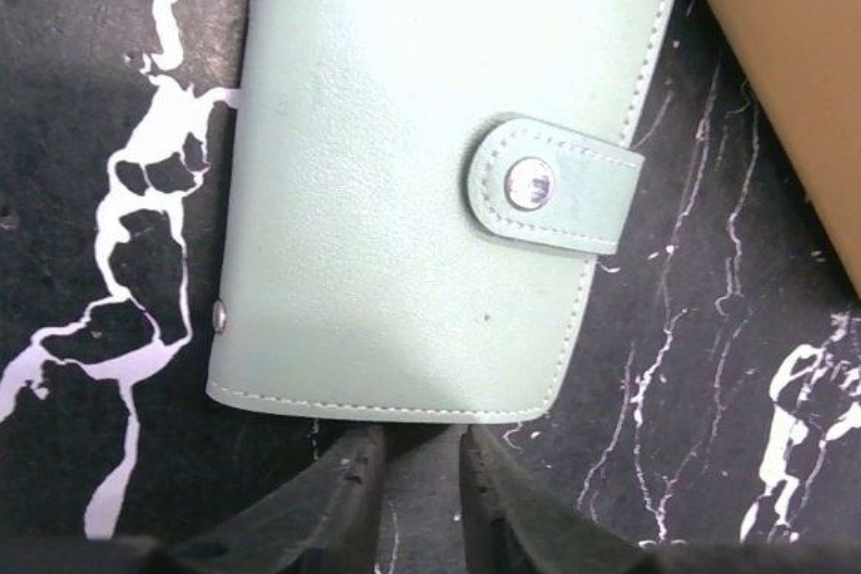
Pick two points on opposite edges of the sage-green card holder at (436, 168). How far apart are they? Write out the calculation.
Physical span ≈ 8.0 cm
Opposite edges: (232, 177), (625, 220)
Span in pixels = √((625 - 232)² + (220 - 177)²) = 395 px
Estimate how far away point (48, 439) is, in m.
0.125
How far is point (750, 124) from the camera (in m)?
0.163
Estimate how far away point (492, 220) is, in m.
0.122
